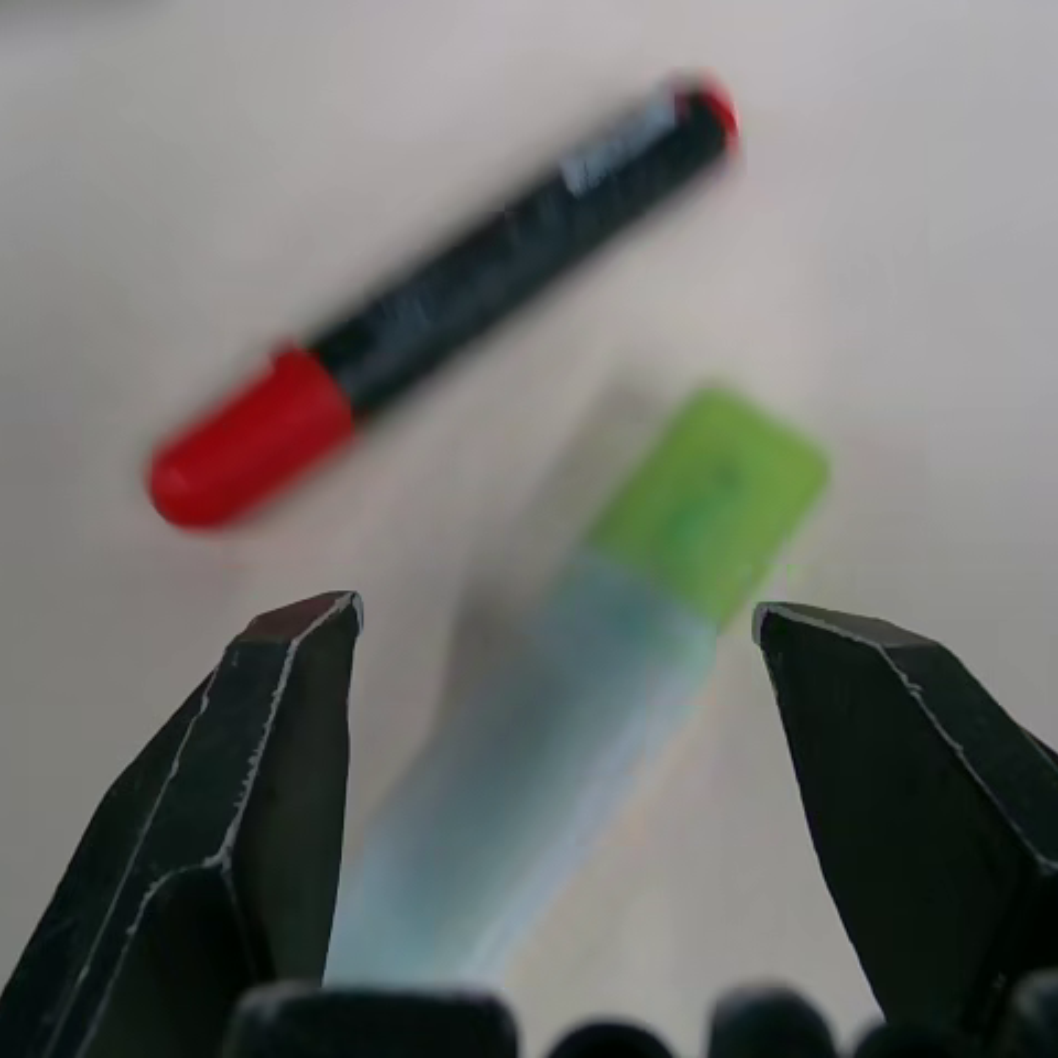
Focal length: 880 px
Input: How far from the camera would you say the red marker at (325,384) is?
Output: 145mm
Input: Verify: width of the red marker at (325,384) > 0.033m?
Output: No
